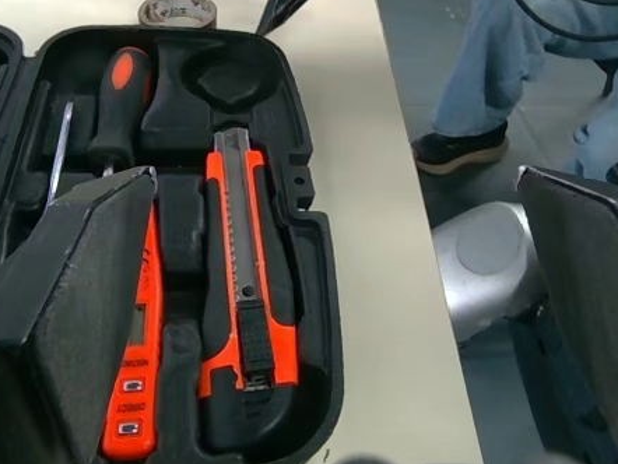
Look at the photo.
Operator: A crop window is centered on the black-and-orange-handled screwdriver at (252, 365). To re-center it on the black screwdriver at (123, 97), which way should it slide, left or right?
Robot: Left.
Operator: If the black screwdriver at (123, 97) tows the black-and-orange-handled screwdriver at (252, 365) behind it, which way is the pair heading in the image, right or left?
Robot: Left.
